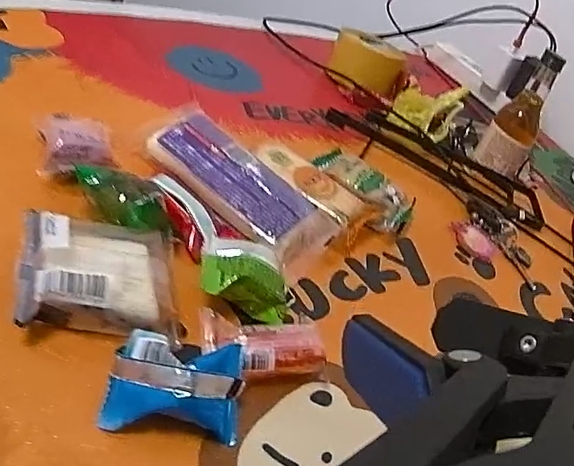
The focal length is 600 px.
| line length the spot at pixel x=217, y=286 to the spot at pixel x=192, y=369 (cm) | 6.2 |
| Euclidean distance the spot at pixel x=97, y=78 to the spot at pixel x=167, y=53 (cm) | 10.4 |
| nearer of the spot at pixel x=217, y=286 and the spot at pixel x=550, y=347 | spot at pixel x=550, y=347 |
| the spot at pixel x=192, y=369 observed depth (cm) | 23.7 |
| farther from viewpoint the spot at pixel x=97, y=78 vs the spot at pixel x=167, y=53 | spot at pixel x=167, y=53 |
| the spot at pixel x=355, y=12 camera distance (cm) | 119.6 |
